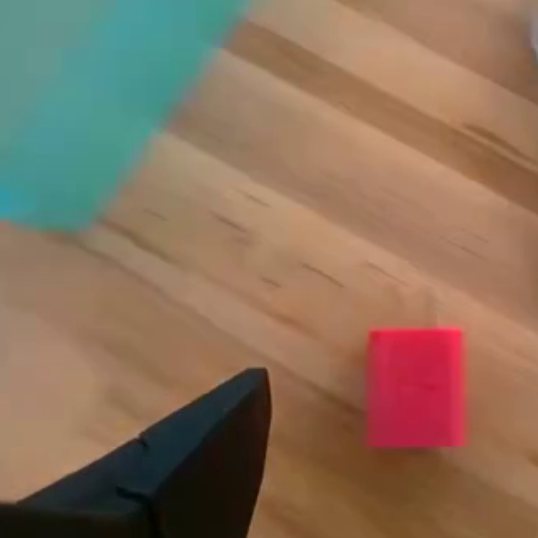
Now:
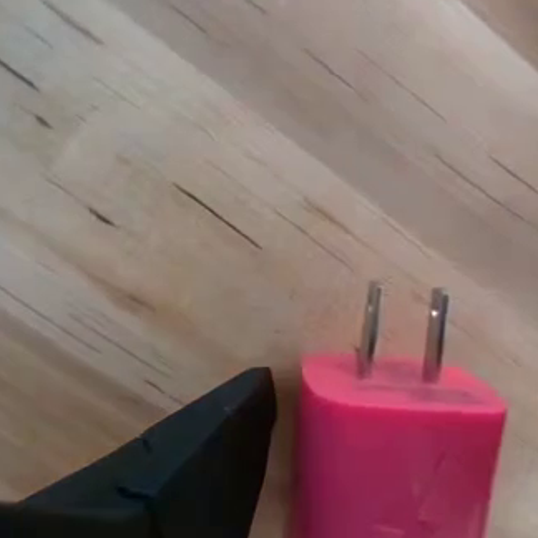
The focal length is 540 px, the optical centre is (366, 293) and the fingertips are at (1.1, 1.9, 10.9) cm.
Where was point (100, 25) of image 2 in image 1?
[266, 199]
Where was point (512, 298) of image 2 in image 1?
[485, 299]
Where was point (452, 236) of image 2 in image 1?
[445, 269]
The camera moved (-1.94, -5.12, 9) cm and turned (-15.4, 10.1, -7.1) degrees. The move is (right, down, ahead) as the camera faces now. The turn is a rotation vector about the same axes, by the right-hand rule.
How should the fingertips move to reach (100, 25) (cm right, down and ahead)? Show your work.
In image 1: (266, 199)
Lens distortion: small
Without the rotation = (266, 199) rotated by (15.4, -10.1, 7.1) degrees = (172, 8)
Disparity in x = 172 - 100 = 72 px
Pixels from centre = 172 - 366 = -194 px
Depth = (focal length · move right - pixels from centre · move ahead) / disparity = (540 · (-1.94) - (-194) · 9) / 72 = (-1047.6 - (-1746)) / 72 = 698.4 / 72 = 9.7 cm
Right of the camera = (x - centre x) · depth / focal length = (100 - 366) · 9.7 / 540 = -4.8 cm
Down from the camera = (y - centre y) · depth / focal length = (25 - 293) · 9.7 / 540 = -4.8 cm
From the fingertips = (right, down, depth) - fingertips = (-4.8, -4.8, 9.7) - (1.1, 1.9, 10.9) = (-5.9, -6.7, -1.2) cm
Between the fingers? no
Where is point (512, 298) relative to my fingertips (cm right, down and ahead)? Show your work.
In image 1: (485, 299)
Lens distortion: small
Without the rotation = (485, 299) rotated by (15.4, -10.1, 7.1) degrees = (397, 161)
Disparity in y = 161 - 298 = -137 px
Pixels from centre = 161 - 293 = -132 px
Depth = (focal length · move down - pixels from centre · move ahead) / disparity = (540 · (-5.12) - (-132) · 9) / (-137) = (-2764.8 - (-1188)) / (-137) = -1576.8 / (-137) = 11.5 cm
Right of the camera = (x - centre x) · depth / focal length = (512 - 366) · 11.5 / 540 = 3.1 cm
Down from the camera = (y - centre y) · depth / focal length = (298 - 293) · 11.5 / 540 = 0.1 cm
From the fingertips = (right, down, depth) - fingertips = (3.1, 0.1, 11.5) - (1.1, 1.9, 10.9) = (2.0, -1.8, 0.6) cm
Between the fingers? maybe
